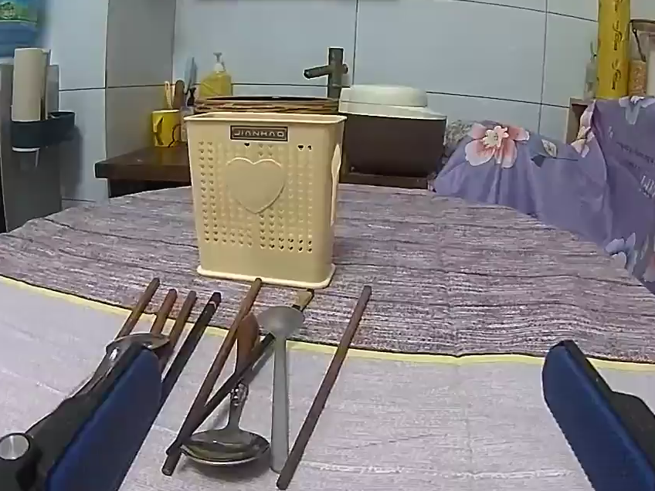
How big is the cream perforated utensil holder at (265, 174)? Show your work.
Actual size ≈ 15.5 cm
Opposite edges: (259, 276), (265, 112)
Apparent size = √((265 - 259)² + (276 - 112)²) = 164 px
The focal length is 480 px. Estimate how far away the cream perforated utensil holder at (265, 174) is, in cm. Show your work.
Depth = focal length · actual size / apparent size = 480 · 15.5 / 164 = 45.4 cm
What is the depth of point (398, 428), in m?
0.254
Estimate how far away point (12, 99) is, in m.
0.862
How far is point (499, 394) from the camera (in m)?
0.280
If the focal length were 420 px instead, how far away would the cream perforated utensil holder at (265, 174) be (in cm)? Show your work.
Depth = focal length · actual size / apparent size = 420 · 15.5 / 164 = 39.7 cm
